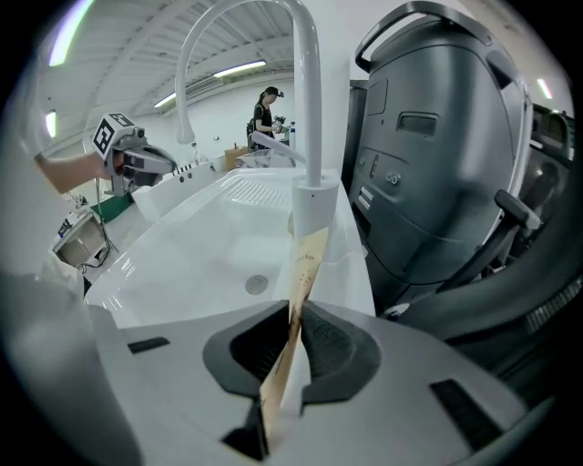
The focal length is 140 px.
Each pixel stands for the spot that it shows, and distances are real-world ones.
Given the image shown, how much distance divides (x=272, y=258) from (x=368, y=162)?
0.495 m

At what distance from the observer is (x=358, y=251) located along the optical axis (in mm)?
178

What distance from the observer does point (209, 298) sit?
0.306 metres

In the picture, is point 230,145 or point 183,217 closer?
point 183,217

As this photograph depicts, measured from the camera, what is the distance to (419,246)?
28.4 centimetres

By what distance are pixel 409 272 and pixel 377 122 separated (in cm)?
49.7

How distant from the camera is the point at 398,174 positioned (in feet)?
1.014

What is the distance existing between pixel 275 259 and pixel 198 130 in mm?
5195

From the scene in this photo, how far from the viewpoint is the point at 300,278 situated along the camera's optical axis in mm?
116

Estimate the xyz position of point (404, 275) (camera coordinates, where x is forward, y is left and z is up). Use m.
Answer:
(0.334, -0.324, -0.125)

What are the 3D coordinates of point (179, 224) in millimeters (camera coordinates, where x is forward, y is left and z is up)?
(290, 291, 22)

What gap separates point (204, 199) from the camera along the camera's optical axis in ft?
1.260

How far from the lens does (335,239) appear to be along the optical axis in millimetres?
205

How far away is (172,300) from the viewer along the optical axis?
9.39 inches

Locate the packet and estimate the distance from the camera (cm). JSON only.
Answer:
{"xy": [305, 265], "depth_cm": 12.1}

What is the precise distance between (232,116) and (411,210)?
4828mm

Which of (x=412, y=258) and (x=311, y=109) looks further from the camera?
(x=412, y=258)

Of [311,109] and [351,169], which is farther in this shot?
[351,169]
